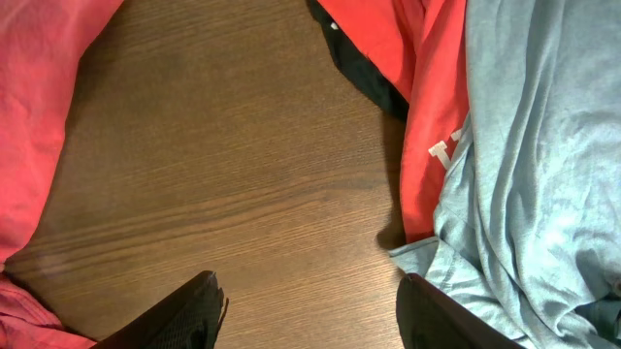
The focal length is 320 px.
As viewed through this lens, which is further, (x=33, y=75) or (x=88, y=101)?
(x=88, y=101)

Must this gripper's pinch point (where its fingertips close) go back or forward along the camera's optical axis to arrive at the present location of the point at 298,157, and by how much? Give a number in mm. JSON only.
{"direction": "forward", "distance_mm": 199}

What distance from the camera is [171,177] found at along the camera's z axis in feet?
0.955

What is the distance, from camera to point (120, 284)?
0.295m

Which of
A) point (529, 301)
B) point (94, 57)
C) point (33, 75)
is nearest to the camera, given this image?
point (529, 301)

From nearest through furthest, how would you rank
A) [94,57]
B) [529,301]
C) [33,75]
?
[529,301]
[33,75]
[94,57]

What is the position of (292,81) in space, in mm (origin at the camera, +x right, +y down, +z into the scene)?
(-14, -85, 290)

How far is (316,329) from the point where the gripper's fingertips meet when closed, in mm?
237

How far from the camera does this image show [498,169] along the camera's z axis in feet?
0.806

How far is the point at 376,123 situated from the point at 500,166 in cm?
10.7

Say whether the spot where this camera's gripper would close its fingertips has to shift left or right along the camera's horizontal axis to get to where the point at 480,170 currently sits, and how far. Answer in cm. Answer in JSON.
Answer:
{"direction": "right", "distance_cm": 13.5}

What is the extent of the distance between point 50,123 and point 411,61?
1.048ft

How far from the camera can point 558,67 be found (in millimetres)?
254

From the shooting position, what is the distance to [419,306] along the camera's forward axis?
7.9 centimetres

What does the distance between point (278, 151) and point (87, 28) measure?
19.3 centimetres

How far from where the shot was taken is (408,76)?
27.3cm

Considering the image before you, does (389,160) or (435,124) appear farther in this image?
(389,160)

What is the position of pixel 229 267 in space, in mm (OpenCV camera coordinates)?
(-74, 88, 297)

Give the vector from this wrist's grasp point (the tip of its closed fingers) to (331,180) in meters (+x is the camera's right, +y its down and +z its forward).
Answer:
(0.022, -0.028, 0.201)

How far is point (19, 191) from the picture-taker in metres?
0.277

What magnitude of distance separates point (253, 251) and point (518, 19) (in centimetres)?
29.8

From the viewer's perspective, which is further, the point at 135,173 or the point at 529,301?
the point at 135,173

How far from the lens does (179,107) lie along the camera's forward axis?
0.288 m

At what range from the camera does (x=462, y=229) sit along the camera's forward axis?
256 millimetres

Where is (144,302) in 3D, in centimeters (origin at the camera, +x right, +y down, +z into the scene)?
(-15.5, 12.3, 29.6)

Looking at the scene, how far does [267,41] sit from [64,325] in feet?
1.077

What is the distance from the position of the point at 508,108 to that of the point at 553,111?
1.67 inches
